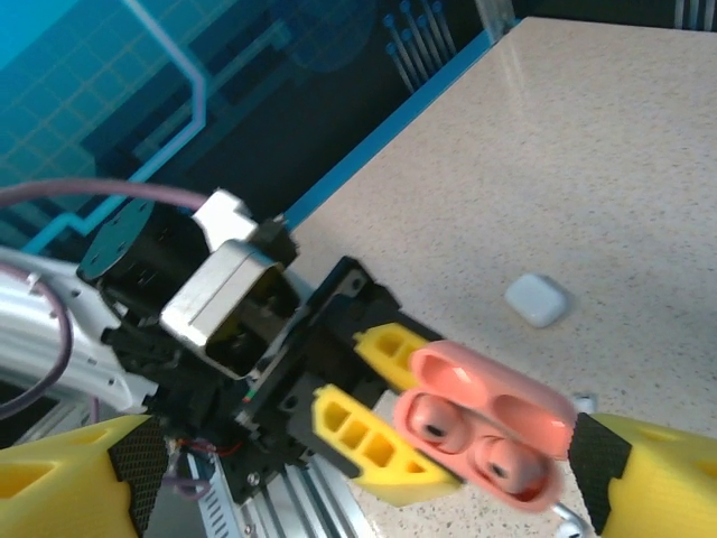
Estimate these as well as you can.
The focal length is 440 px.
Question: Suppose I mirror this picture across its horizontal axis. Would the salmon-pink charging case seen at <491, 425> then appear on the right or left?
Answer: right

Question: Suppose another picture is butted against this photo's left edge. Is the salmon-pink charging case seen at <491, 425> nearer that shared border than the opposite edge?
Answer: no

